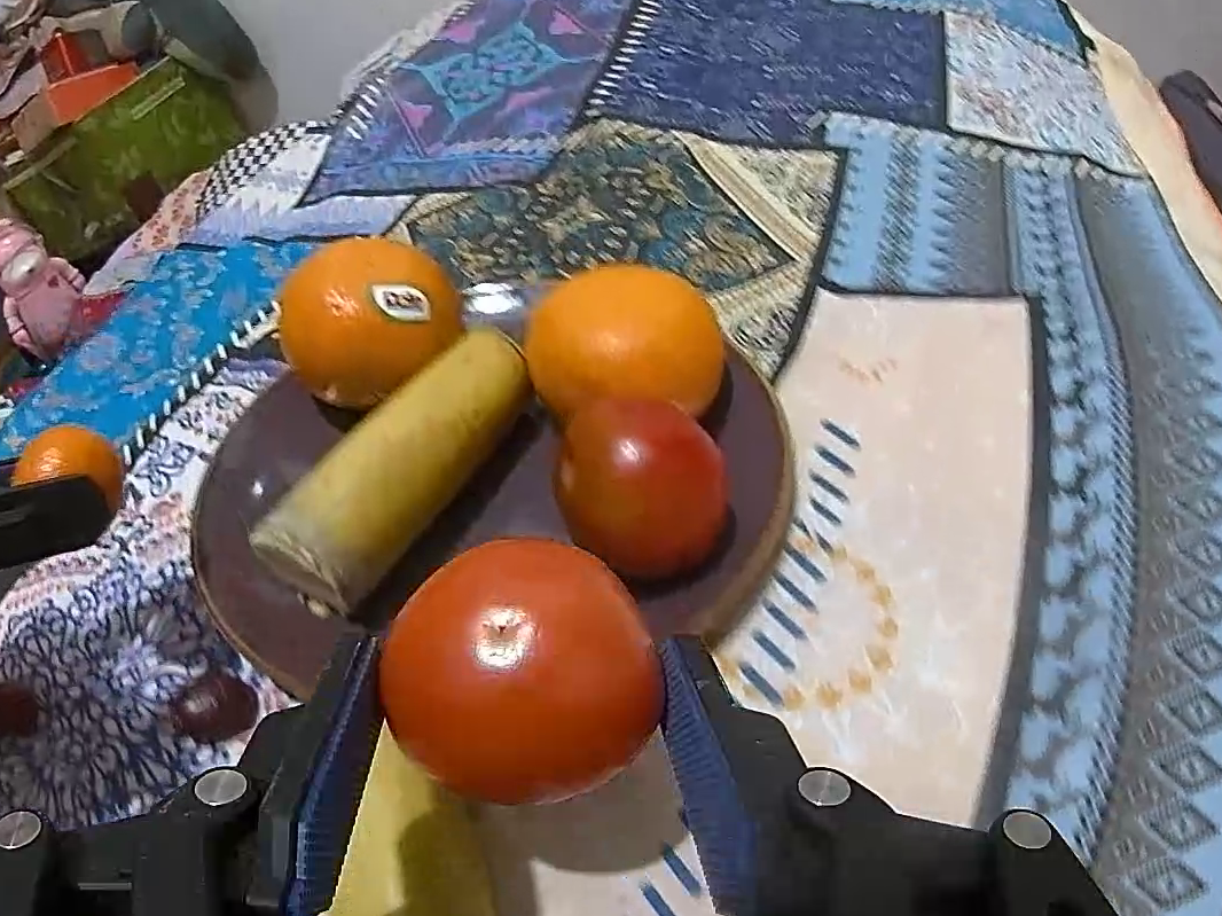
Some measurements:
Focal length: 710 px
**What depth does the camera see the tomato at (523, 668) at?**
9.7 cm.

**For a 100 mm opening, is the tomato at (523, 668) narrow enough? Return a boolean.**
True

